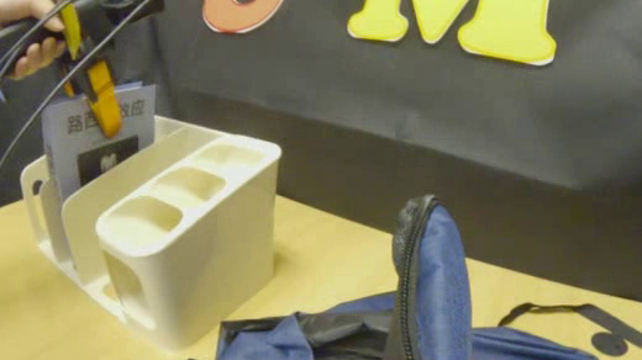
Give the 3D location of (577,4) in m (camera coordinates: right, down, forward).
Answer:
(0.349, -0.310, 0.441)

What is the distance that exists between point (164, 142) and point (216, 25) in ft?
1.529

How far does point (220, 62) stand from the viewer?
0.882 m

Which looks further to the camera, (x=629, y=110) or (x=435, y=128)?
(x=435, y=128)

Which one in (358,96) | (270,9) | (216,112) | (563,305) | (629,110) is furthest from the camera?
(216,112)

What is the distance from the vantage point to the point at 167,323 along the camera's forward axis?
37.1 centimetres

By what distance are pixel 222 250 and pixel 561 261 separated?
0.512m

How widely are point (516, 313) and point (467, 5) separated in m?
0.556

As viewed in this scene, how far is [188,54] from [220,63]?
0.136m

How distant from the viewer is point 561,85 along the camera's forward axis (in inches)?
18.91

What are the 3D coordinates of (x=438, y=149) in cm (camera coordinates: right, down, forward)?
(18.6, -5.6, 61.0)

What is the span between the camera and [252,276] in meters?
0.514

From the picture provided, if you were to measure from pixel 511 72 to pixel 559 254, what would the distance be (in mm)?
345

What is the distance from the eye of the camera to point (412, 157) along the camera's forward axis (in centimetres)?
64.1

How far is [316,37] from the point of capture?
734 millimetres

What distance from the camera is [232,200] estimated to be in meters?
0.436

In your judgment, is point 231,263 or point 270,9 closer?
point 231,263

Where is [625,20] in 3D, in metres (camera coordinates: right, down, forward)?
(0.407, -0.278, 0.398)

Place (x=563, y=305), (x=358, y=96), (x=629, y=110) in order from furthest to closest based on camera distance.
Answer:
(x=358, y=96)
(x=563, y=305)
(x=629, y=110)

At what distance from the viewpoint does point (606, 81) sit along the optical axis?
1.424 ft

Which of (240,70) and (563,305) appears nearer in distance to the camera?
(563,305)

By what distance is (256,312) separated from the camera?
0.488 m

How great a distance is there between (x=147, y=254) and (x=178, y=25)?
85.0 centimetres
